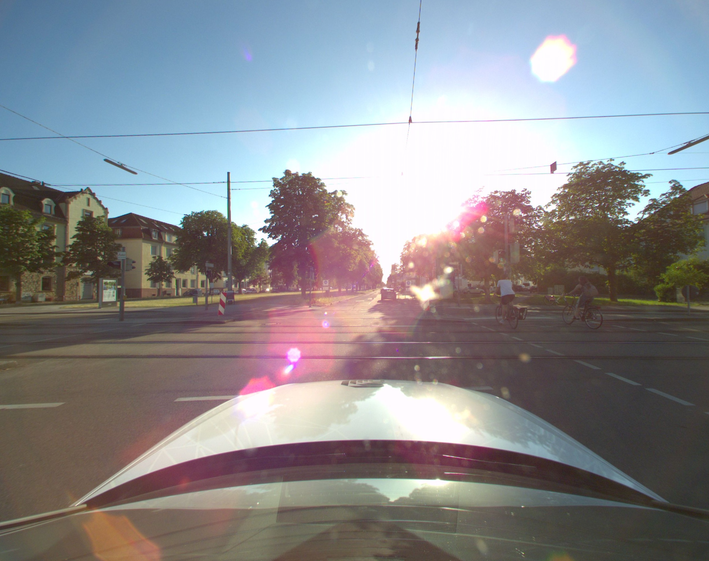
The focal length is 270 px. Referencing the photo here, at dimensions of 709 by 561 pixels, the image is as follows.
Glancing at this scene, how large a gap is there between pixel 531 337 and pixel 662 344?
2594mm

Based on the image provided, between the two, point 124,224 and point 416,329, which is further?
point 124,224

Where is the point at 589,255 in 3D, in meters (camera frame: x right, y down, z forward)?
(18.14, -1.82, 20.94)

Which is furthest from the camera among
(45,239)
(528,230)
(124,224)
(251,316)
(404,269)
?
(124,224)

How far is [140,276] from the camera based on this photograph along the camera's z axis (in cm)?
5050

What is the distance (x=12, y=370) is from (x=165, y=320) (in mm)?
8343

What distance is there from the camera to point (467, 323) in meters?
10.2

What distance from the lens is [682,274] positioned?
2055 centimetres

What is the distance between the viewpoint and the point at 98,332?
9.12 meters

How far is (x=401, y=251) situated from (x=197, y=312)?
32.0m

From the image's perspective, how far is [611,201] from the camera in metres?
21.1

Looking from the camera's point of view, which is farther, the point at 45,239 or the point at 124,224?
the point at 124,224

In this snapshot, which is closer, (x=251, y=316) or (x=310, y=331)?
(x=310, y=331)

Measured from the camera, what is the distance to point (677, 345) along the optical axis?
6193 mm

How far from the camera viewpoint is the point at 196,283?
65.2 meters

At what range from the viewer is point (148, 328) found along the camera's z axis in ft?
32.8

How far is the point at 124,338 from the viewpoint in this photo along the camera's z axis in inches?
311

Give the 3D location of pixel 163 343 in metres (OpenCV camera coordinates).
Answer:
(-5.25, 1.70, 7.10)

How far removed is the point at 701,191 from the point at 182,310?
5310cm

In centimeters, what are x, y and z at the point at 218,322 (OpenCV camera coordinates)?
(-595, 183, 1123)

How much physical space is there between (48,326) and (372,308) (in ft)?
53.8

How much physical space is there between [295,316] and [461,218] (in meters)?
15.6

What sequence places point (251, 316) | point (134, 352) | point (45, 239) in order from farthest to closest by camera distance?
point (45, 239)
point (251, 316)
point (134, 352)
